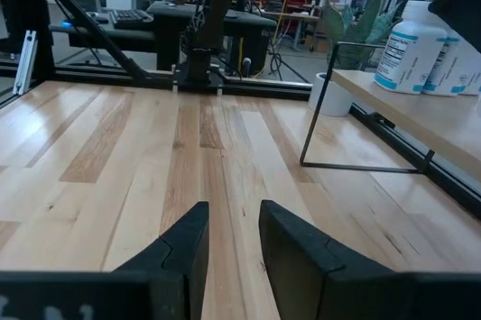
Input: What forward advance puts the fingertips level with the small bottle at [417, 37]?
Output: 21.1 cm
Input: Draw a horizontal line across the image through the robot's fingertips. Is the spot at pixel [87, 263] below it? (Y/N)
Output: Y
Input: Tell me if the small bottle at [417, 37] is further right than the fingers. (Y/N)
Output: Y
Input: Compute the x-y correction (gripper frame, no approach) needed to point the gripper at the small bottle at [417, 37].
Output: 19.2 cm right and 7.5 cm up
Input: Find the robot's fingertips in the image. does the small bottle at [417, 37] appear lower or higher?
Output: higher
